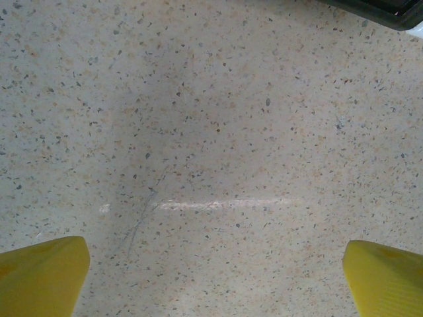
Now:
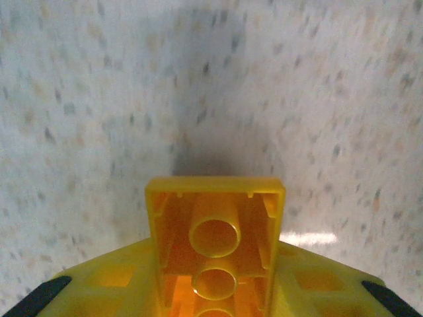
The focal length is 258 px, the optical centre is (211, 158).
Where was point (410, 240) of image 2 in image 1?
out of view
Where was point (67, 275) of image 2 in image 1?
on the gripper
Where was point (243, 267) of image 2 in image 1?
out of view
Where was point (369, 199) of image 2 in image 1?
out of view
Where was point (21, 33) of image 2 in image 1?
out of view
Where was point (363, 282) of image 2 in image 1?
on the gripper
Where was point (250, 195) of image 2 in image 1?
out of view
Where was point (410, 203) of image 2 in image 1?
out of view
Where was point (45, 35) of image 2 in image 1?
out of view
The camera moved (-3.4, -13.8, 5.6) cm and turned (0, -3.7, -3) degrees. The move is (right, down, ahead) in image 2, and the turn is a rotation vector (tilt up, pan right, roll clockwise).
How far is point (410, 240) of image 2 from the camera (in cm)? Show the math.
Same point in image 1: out of view, so can't triangulate
Estimated depth ≈ 10.2 cm
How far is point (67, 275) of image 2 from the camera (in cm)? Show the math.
Same point in image 1: it moves with the camera, so can't triangulate
Estimated depth ≈ 6.4 cm
